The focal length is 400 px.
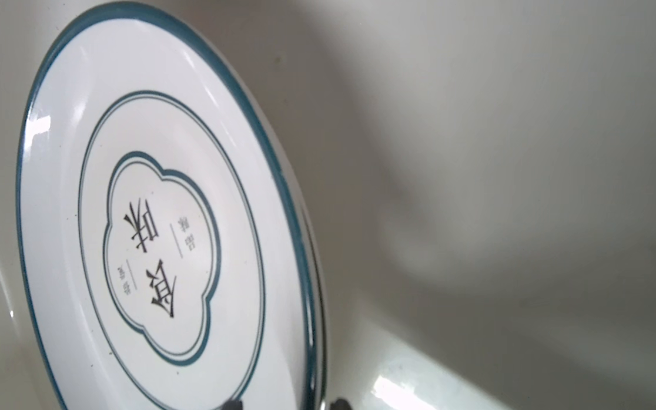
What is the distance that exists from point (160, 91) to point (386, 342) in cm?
10.1

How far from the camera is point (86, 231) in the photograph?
169 millimetres

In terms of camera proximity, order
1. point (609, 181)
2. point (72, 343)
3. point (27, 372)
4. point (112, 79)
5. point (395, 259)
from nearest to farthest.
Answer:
1. point (609, 181)
2. point (395, 259)
3. point (112, 79)
4. point (72, 343)
5. point (27, 372)

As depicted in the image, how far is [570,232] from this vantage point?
0.088 m

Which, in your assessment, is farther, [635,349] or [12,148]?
[12,148]

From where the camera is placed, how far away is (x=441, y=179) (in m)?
0.098

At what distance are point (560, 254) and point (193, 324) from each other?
0.372 feet

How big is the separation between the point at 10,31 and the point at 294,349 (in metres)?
0.195

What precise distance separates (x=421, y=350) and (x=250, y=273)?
0.052 metres

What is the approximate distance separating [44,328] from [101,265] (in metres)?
0.055

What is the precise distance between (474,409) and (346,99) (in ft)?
0.263

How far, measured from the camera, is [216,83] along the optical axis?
0.106 m

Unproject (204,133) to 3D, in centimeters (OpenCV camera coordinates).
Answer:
(-3.9, -2.1, 12.0)

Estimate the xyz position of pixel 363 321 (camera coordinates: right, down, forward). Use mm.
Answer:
(9, 31, 117)

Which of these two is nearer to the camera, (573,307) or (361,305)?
(573,307)

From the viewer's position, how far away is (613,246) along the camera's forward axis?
85 millimetres

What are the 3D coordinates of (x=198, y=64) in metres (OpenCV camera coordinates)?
(-0.037, -0.038, 0.109)

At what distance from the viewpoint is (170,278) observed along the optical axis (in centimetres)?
14.4

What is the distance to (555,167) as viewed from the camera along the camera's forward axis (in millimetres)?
87

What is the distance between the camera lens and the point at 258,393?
0.123 metres

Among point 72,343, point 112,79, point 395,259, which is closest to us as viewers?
point 395,259

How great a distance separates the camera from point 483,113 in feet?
0.295
